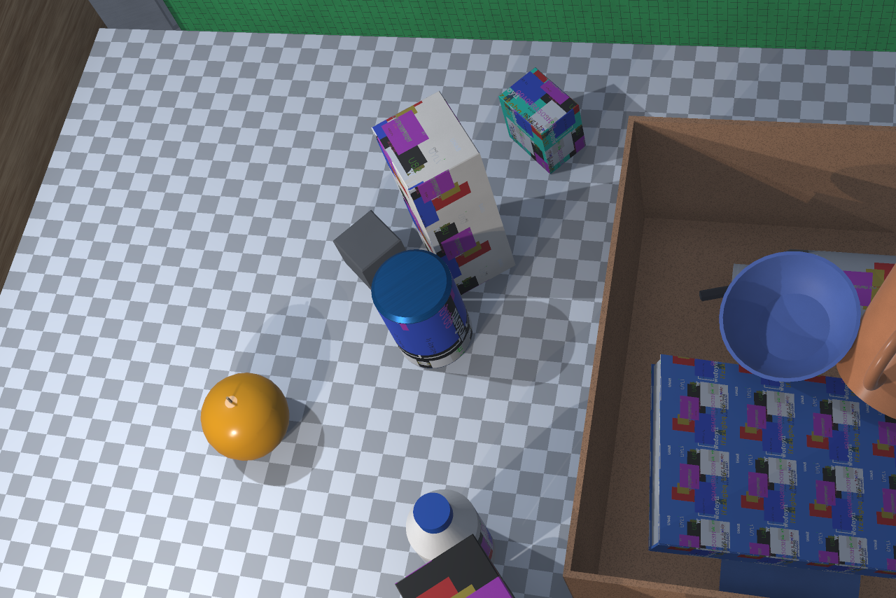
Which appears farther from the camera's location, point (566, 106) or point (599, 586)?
point (566, 106)

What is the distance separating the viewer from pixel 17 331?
4.229ft

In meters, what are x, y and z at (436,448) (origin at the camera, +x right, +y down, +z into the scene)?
(-0.011, 0.138, 1.139)

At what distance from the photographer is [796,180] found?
1.089m

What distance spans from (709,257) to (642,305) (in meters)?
0.080

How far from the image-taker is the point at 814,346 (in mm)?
975

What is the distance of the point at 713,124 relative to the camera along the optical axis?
1.036 metres

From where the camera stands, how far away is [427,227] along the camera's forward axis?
3.544 feet

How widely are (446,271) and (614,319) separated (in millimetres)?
160

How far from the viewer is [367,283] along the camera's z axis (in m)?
1.216

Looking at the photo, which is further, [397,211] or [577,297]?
[397,211]

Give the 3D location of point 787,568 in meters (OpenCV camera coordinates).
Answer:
(0.266, 0.210, 0.962)

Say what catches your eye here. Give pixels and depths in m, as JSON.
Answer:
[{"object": "can", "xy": [422, 308], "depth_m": 1.081}, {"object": "box", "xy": [446, 190], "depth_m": 1.049}]

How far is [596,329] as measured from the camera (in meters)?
1.160

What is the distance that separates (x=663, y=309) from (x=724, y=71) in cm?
27.8

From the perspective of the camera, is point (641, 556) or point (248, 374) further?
point (248, 374)

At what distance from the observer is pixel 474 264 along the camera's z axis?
46.00 inches

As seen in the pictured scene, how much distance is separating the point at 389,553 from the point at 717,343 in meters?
0.354
